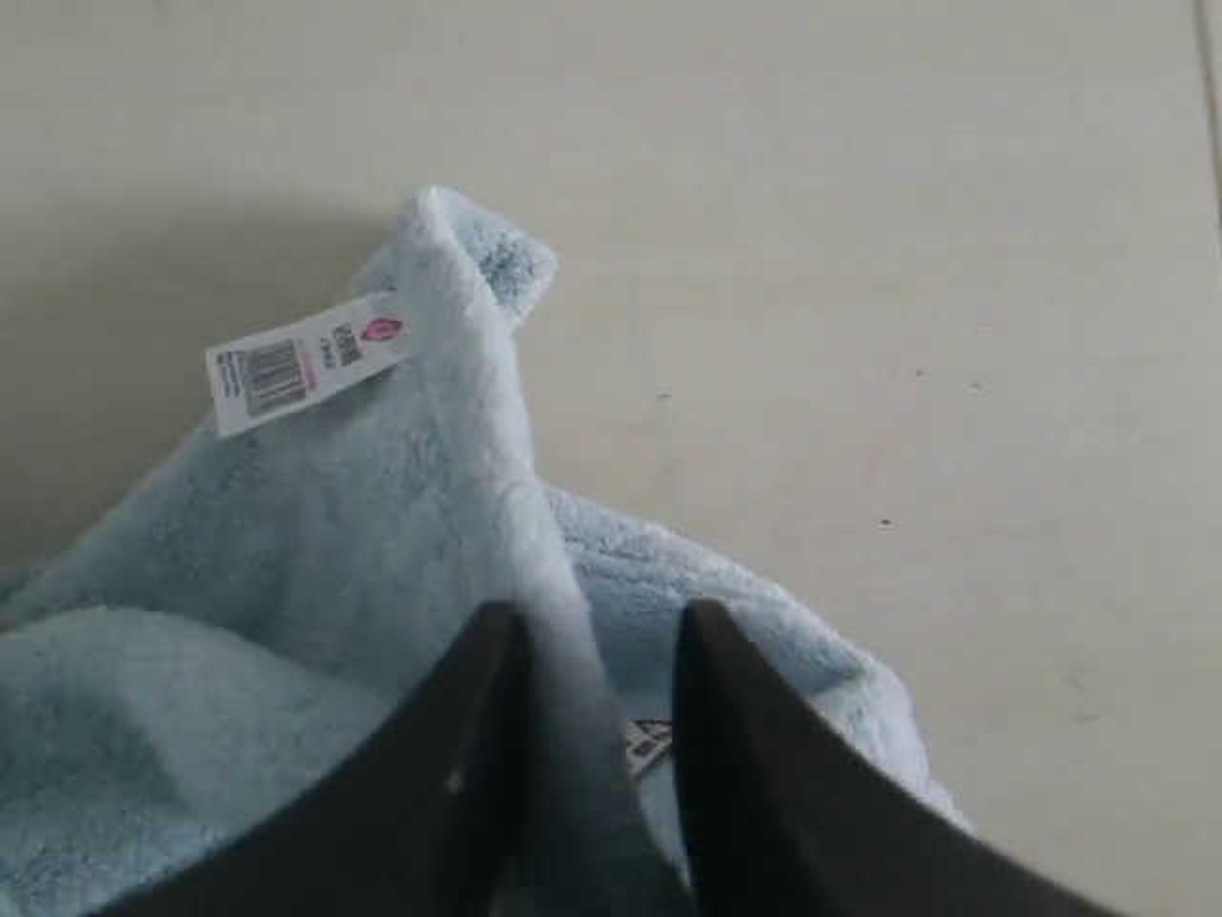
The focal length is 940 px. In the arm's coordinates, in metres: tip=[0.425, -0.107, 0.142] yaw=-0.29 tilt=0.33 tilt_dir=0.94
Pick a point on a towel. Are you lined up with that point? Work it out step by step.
Towel: at (277, 583)
Where the gripper would land: (543, 505)
Offset right in the image ≈ -0.069 m
Offset up in the image ≈ -0.017 m
Image right, in the arm's axes = (cos(yaw), sin(yaw)) = (cos(-0.29), sin(-0.29)) = (0.958, -0.286)
Image up, in the arm's axes = (-sin(yaw), cos(yaw)) = (0.286, 0.958)
Move = offset right × image right + offset up × image up = -0.069 × (0.958, -0.286) + (-0.017) × (0.286, 0.958) = (-0.071, 0.003) m
Goal = tip + move = (0.425, -0.107) + (-0.071, 0.003) = (0.354, -0.104) m
Distance to move = √((-0.071)² + 0.003²) = 0.071 m
Lined up (within 0.02 m)? 0.071 ≥ 0.02, so no
